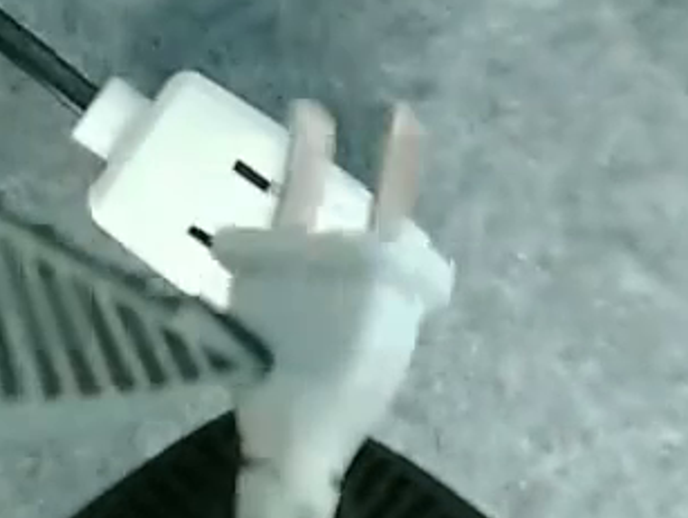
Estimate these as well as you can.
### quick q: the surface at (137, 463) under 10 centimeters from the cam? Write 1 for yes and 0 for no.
0

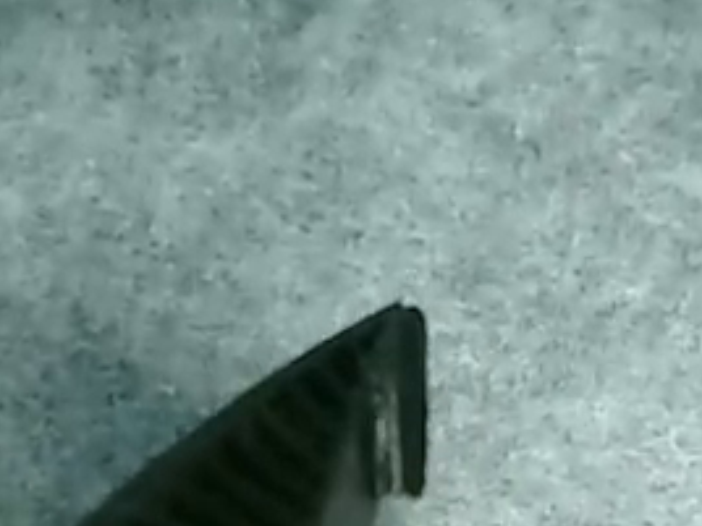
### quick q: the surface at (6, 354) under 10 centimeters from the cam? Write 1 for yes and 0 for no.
0

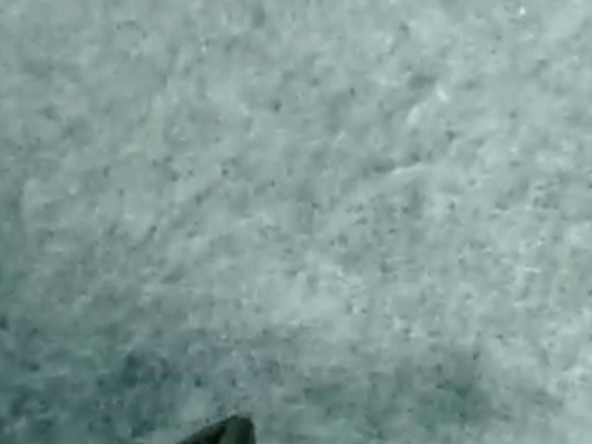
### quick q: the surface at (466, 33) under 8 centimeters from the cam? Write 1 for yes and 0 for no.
0

